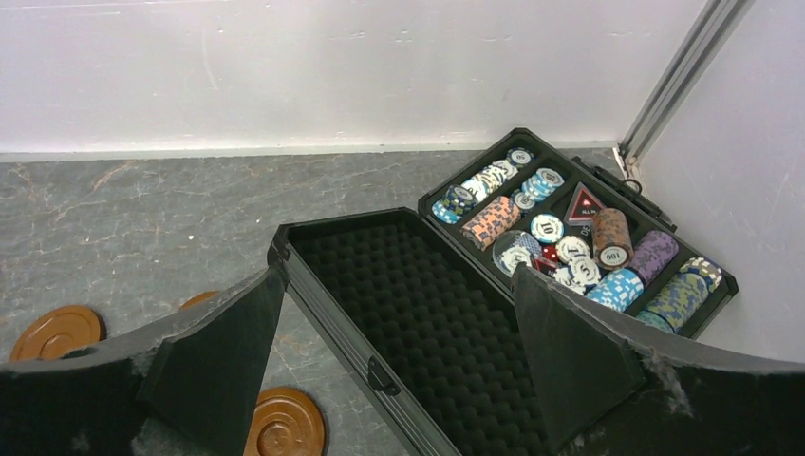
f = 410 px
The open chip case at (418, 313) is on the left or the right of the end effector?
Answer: right
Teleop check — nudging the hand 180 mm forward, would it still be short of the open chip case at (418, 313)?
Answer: no
